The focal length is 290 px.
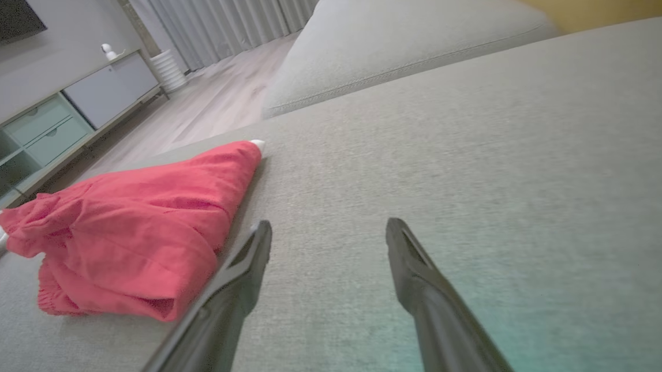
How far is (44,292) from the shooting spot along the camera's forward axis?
0.597 feet

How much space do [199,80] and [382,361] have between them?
11.258ft

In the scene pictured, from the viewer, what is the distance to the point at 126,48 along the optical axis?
278.1cm

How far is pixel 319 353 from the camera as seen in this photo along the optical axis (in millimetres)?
122

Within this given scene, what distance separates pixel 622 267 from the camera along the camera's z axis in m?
0.111

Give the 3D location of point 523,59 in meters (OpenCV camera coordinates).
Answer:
(0.184, -0.121, 0.279)

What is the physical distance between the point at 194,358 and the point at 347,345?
0.261 feet

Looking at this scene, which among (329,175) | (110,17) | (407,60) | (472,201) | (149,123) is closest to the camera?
(472,201)

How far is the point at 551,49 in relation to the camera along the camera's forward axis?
0.919 feet

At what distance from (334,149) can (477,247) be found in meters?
0.141

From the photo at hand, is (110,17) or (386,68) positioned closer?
(386,68)

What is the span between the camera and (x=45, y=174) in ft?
5.358

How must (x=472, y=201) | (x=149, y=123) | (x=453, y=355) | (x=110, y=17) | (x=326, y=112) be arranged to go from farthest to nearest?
(x=110, y=17), (x=149, y=123), (x=326, y=112), (x=472, y=201), (x=453, y=355)

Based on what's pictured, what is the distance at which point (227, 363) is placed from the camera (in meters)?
0.068

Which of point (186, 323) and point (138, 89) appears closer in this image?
point (186, 323)

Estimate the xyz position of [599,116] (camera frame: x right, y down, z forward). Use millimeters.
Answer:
(169, -44, 180)

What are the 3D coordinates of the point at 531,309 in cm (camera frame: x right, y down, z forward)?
(8.1, 5.0, 11.1)

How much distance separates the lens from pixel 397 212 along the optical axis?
6.58 inches

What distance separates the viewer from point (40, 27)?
1986 mm

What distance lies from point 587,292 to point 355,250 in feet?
0.329

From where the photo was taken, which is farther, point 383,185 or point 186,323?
point 383,185

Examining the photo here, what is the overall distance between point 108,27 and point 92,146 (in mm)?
1216

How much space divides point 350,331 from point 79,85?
265.3 cm
